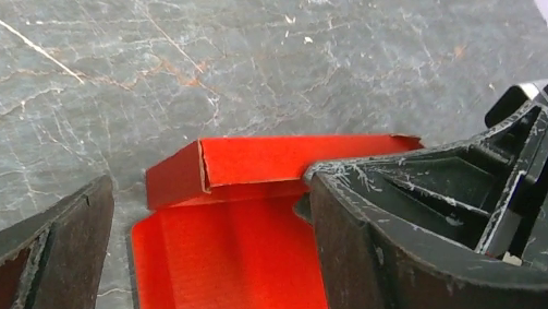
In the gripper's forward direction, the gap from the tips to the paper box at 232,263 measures 2.8 centimeters.
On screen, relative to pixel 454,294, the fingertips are higher.
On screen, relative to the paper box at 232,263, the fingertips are higher.
